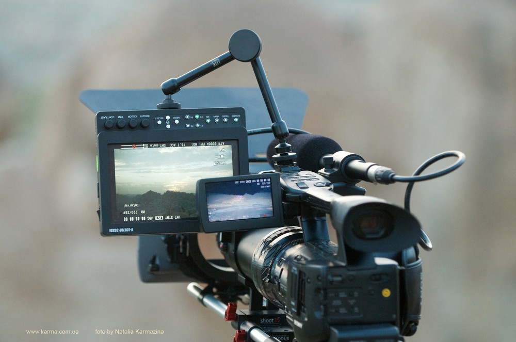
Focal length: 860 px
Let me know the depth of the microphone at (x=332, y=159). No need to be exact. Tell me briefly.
Estimated at 100 centimeters.
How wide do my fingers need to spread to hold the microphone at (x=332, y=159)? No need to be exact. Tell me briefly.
I'd say 4 centimeters.
